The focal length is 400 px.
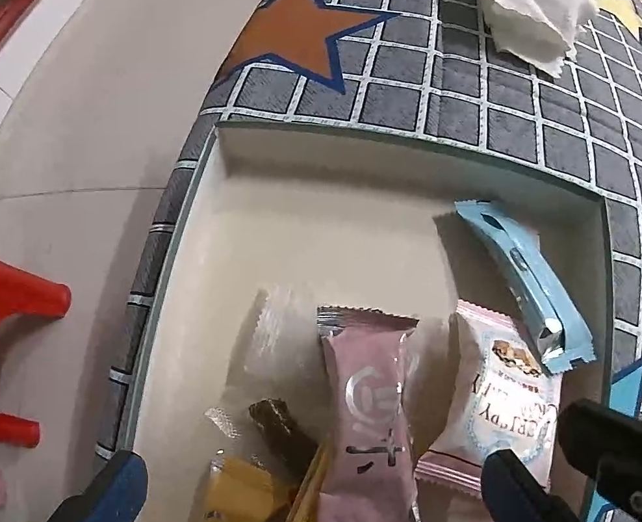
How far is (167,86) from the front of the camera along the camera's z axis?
987 millimetres

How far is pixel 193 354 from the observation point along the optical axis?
7.30 inches

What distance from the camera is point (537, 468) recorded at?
0.398 ft

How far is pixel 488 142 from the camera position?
0.221m

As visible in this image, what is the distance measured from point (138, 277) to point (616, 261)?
0.275 meters

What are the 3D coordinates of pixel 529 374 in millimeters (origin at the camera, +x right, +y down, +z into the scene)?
(84, 42, 140)

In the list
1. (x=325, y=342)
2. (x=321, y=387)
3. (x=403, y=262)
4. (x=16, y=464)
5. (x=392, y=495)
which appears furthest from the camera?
(x=16, y=464)

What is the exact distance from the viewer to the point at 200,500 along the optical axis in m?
0.160

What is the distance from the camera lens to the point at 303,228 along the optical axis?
0.675ft

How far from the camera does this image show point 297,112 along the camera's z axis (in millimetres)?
235

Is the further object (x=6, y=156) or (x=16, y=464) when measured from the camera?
(x=6, y=156)

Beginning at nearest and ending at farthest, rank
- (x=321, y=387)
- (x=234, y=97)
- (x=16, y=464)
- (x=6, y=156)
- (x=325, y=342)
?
(x=325, y=342) → (x=321, y=387) → (x=234, y=97) → (x=16, y=464) → (x=6, y=156)

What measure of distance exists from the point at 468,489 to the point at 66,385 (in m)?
0.908

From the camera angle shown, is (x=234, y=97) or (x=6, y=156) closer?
(x=234, y=97)

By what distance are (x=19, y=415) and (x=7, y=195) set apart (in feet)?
2.084

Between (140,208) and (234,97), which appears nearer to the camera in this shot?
(234,97)

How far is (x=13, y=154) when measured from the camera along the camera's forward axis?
95.6 centimetres

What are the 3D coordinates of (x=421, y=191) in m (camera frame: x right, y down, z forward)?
(0.053, -0.038, 0.208)

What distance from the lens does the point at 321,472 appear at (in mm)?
133

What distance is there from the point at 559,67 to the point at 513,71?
0.045 m

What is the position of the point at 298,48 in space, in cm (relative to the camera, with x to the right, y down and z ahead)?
(-1.5, -15.2, 25.5)

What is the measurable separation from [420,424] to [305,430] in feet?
0.175

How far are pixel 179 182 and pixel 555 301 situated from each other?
0.207 m
